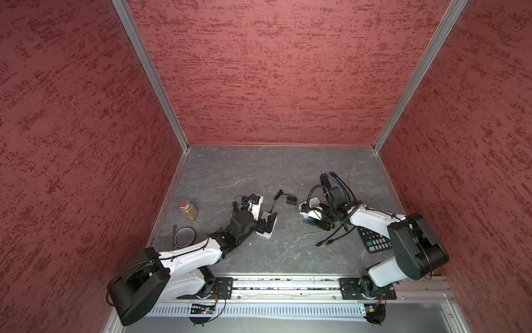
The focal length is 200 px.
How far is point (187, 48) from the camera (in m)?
0.843
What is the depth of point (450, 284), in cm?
76.0
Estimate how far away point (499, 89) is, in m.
0.603
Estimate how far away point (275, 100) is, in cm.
102.1
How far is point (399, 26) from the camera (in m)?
0.783
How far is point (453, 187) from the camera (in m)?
0.751
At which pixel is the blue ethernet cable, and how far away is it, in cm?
(326, 174), 109.8 cm
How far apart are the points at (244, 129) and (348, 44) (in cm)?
66.2
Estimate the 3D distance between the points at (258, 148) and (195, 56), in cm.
57.4
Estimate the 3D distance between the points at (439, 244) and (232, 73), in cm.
94.2
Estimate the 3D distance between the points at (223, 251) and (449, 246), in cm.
83.8
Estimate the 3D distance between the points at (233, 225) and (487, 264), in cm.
80.6
